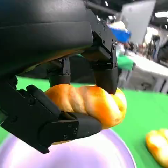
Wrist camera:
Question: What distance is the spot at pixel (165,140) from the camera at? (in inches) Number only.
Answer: 10.5

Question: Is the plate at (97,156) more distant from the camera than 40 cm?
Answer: No

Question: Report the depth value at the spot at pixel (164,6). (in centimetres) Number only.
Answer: 431.4

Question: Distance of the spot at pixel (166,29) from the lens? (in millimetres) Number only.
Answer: 4530

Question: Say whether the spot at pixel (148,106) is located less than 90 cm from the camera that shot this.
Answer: Yes

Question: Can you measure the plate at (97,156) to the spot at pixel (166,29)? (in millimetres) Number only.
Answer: 5542

